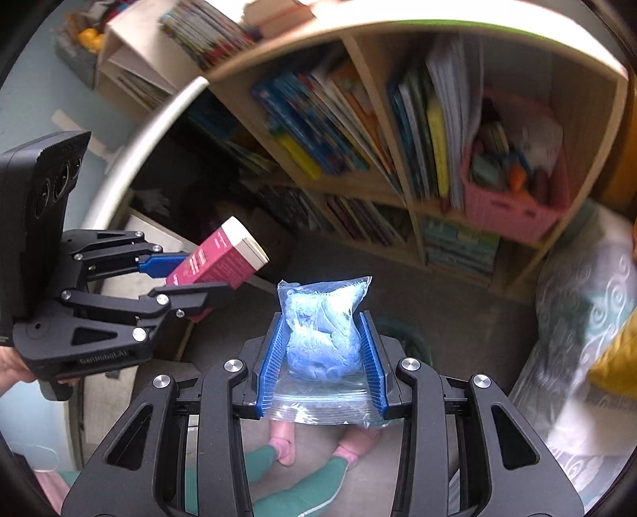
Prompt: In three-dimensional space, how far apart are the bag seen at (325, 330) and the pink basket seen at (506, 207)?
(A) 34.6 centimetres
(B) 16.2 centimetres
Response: (A)

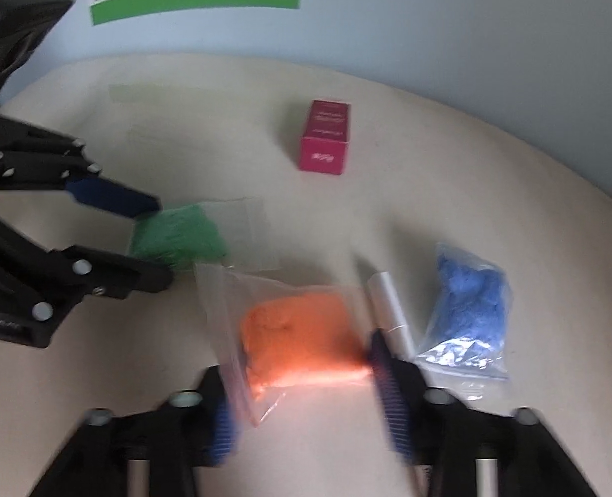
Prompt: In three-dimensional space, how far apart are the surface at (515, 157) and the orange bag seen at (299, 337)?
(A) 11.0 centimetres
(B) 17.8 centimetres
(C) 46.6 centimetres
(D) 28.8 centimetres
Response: (D)

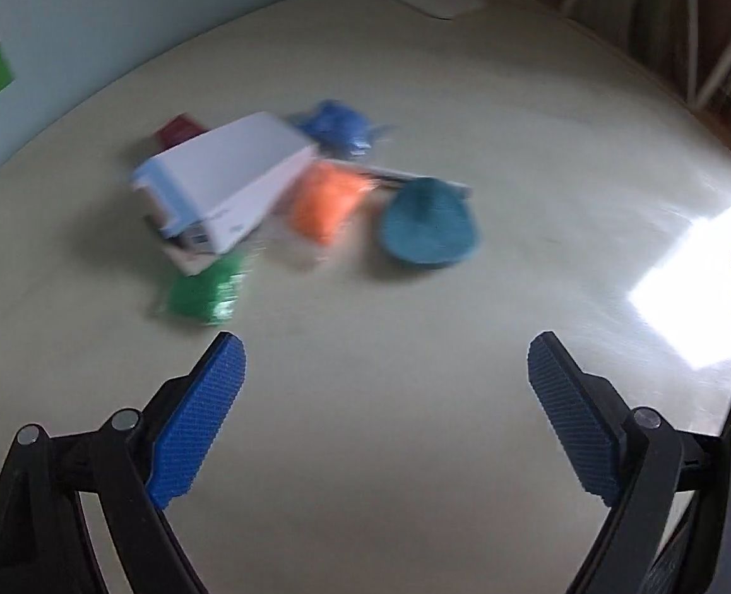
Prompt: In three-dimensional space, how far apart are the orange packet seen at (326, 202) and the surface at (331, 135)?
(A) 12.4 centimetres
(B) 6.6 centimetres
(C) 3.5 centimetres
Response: (B)

